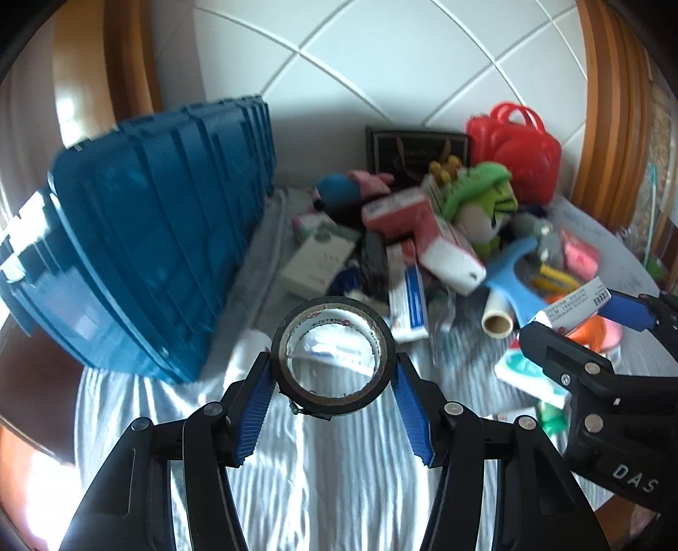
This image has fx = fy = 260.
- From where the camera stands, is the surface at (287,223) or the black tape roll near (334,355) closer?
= black tape roll near (334,355)
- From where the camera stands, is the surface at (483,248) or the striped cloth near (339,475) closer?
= striped cloth near (339,475)
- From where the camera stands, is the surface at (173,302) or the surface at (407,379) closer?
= surface at (407,379)
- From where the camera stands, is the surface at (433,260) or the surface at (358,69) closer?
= surface at (433,260)
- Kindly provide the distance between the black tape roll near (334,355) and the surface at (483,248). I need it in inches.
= 12.7
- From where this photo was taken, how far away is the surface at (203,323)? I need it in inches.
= 10.0
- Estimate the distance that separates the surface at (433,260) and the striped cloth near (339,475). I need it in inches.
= 10.6
